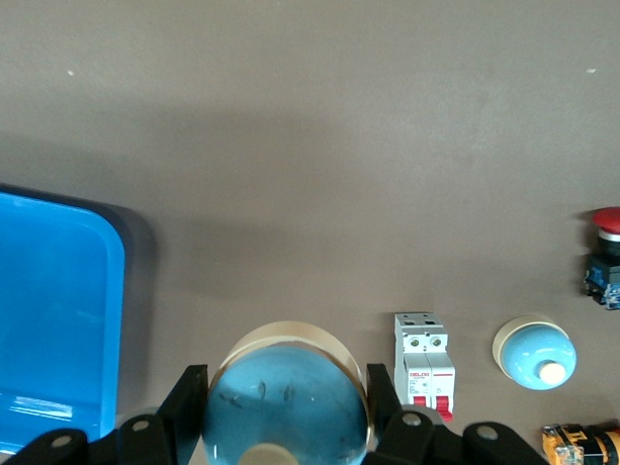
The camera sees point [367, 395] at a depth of 14.9 cm.
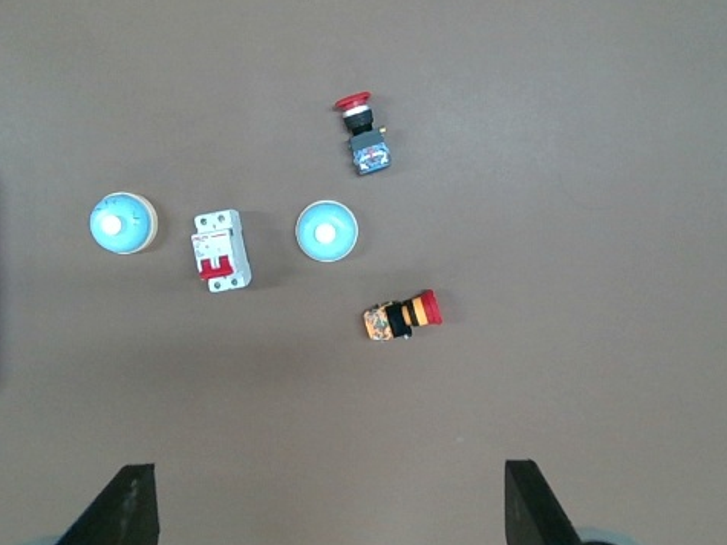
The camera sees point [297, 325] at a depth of 63.9 cm.
